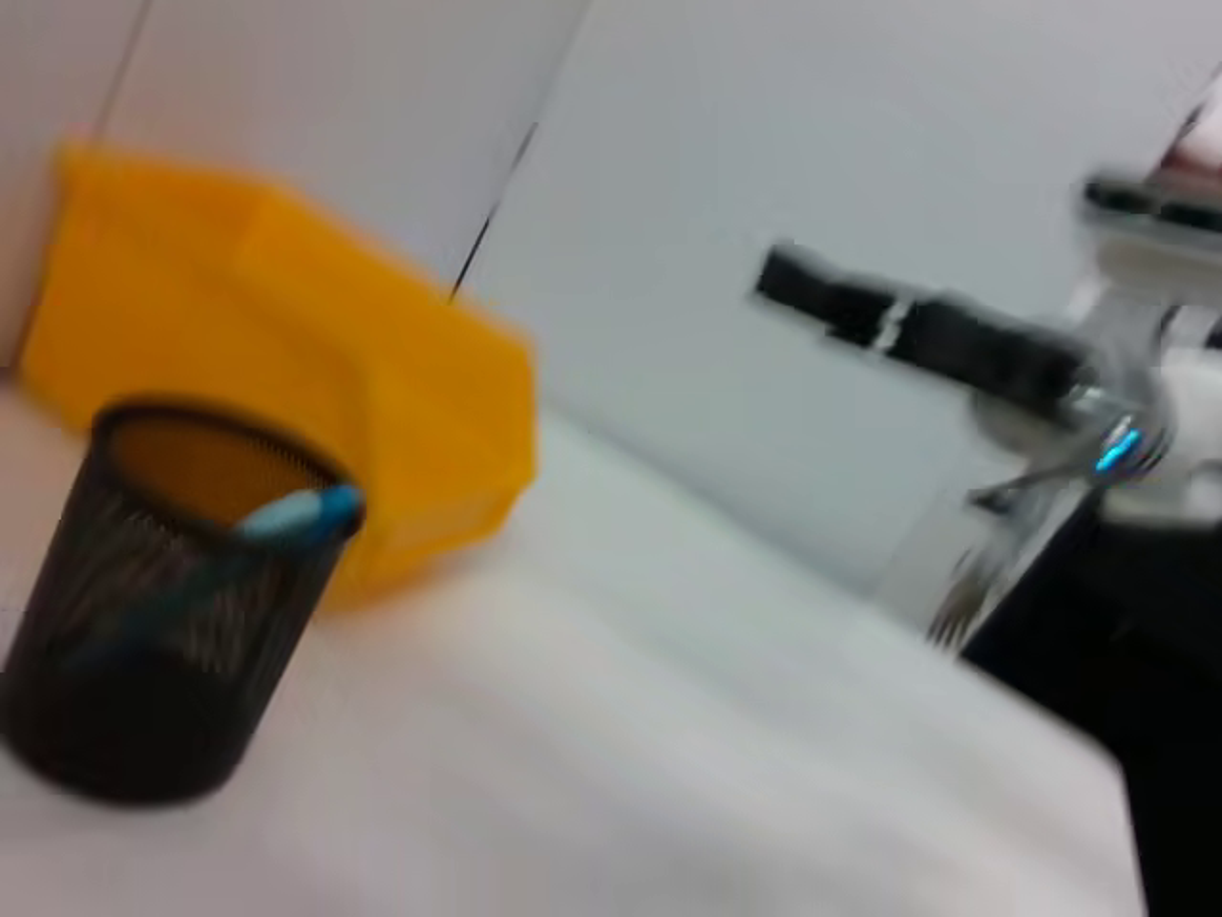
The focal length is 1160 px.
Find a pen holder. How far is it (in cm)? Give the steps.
Location: (149, 721)
Endpoints: (106, 797), (246, 423)
Apparent size = sqrt((246 - 106)**2 + (797 - 423)**2) = 399 px
True size ~ 12.6 cm
Depth = focal length * true size / apparent size = 1160 * 12.6 / 399 = 36.6 cm
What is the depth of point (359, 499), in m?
0.366
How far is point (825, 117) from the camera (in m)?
0.828
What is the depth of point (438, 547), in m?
0.553
